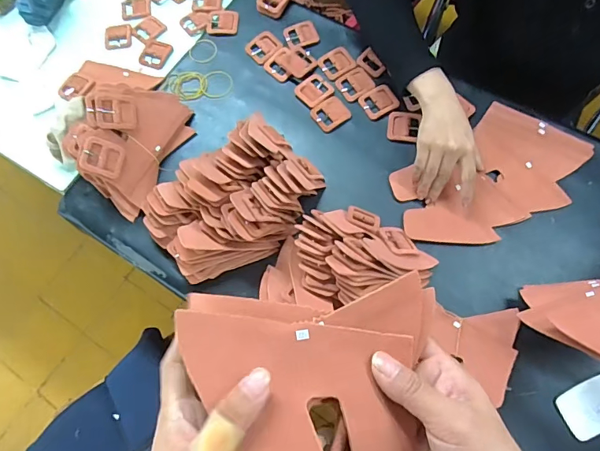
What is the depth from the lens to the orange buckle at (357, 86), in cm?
68.6
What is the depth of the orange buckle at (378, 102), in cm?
67.6
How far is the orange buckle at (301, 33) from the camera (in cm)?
72.0
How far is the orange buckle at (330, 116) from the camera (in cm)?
67.1
